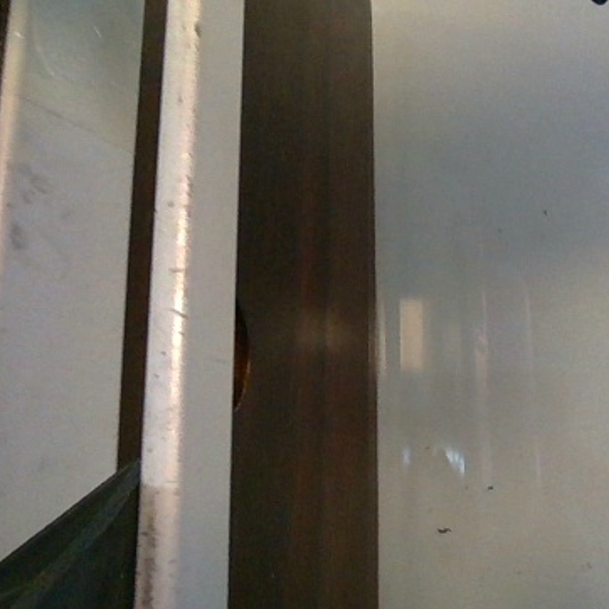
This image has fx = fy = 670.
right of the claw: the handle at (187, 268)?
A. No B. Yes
A. No
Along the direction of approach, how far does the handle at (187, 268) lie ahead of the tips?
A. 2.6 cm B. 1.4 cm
B. 1.4 cm
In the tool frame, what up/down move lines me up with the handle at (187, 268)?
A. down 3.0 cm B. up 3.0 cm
B. up 3.0 cm
